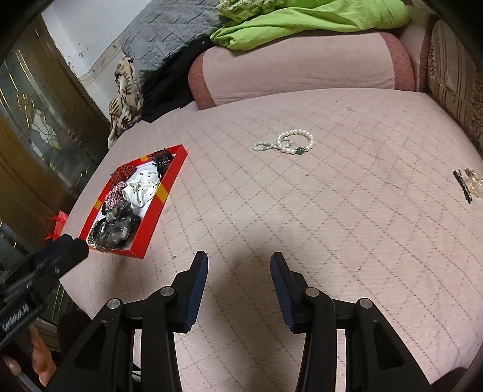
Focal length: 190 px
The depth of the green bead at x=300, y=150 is 0.282 metres.
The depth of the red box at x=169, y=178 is 0.341 metres.
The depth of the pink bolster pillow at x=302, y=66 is 0.398 metres.
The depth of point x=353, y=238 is 0.178 metres.
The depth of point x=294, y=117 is 0.349 metres.
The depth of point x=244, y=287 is 0.191 metres.
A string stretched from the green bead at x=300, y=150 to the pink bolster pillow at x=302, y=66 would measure 0.349 metres.
